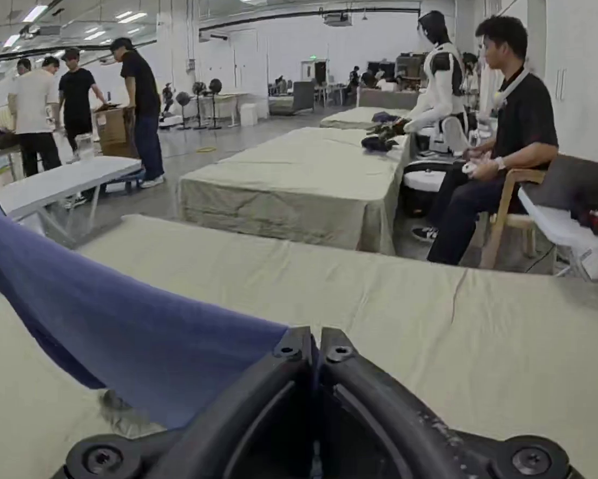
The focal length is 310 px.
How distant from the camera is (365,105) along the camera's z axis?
5.005 metres

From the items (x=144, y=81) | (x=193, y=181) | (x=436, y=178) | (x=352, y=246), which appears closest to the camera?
(x=352, y=246)

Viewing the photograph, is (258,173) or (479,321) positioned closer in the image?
(479,321)

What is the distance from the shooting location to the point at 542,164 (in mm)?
979

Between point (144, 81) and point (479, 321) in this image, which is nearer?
point (479, 321)

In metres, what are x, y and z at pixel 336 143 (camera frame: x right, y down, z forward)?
(0.291, -0.749, 2.318)

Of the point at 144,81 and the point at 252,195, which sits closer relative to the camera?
the point at 252,195

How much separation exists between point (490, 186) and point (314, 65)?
6.875m

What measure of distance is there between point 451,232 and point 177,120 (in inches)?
285.85

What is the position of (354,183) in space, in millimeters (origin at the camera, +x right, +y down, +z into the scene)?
(271, -271, 1472)

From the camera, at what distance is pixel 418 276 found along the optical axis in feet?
2.579

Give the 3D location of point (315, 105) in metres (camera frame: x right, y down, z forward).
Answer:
(0.396, -3.379, 7.250)

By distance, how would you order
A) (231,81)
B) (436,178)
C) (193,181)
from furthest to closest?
(231,81), (436,178), (193,181)

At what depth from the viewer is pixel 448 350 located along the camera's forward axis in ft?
1.843

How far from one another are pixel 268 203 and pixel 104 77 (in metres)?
9.067

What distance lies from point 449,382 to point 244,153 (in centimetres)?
194.8

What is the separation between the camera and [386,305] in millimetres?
702

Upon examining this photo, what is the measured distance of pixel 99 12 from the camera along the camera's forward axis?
20.497 feet

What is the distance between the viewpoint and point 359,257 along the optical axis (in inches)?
34.89

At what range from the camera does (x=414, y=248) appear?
1801 mm

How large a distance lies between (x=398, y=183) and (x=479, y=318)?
129.9 cm

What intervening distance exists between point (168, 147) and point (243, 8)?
475.4cm

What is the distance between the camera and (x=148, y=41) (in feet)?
22.647
